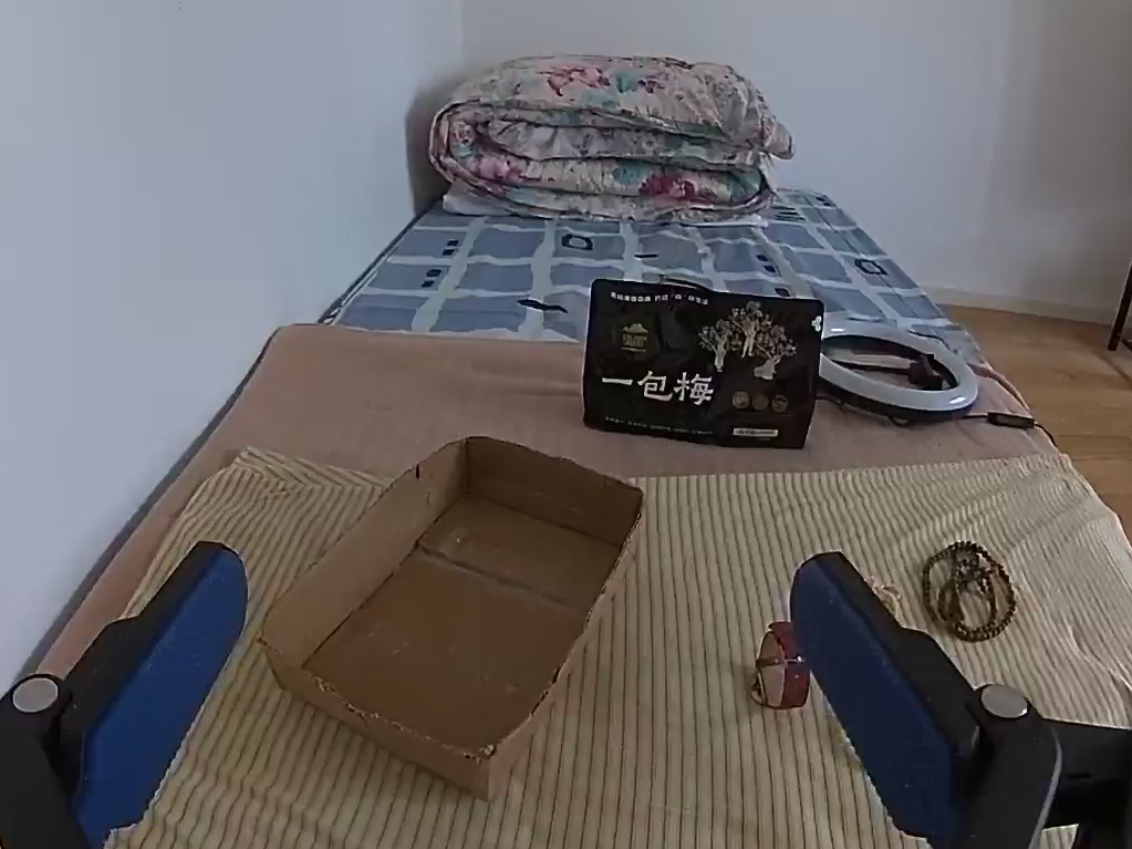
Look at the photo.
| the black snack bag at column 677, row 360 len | 0.233m |
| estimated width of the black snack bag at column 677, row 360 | 0.149m |
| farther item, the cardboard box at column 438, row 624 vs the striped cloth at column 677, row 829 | The cardboard box |
